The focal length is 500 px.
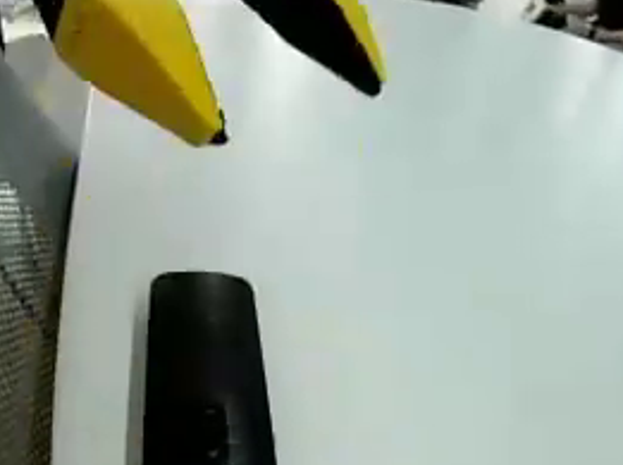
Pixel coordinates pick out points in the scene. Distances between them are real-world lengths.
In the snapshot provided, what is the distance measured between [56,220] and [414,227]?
0.563ft

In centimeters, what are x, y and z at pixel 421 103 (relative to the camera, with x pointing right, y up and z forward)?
(8.7, 10.1, 37.8)

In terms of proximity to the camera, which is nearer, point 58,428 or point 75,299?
point 58,428

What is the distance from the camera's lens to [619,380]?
0.615 ft

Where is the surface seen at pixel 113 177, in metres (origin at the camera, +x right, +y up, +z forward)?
(-0.100, 0.030, 0.245)

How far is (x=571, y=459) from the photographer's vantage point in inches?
6.07

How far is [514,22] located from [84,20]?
87.9cm

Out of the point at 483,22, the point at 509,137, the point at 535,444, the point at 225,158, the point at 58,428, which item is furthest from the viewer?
the point at 483,22

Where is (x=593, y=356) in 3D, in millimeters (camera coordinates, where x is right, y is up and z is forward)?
(129, -48, 196)

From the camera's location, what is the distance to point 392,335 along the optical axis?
0.618 feet

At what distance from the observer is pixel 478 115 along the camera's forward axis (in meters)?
0.382

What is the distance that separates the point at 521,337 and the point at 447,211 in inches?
3.37

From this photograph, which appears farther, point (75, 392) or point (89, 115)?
point (89, 115)

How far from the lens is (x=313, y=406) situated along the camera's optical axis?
0.158 meters

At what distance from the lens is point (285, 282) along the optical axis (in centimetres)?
20.2

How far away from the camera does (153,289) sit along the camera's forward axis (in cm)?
16.9

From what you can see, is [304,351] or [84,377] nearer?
[84,377]

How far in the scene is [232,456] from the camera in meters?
0.111

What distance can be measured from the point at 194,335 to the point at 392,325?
85mm

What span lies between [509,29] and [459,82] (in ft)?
1.282

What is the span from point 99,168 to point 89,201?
3.1 cm

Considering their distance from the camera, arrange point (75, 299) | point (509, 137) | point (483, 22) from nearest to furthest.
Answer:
point (75, 299)
point (509, 137)
point (483, 22)

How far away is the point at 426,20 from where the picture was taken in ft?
2.106
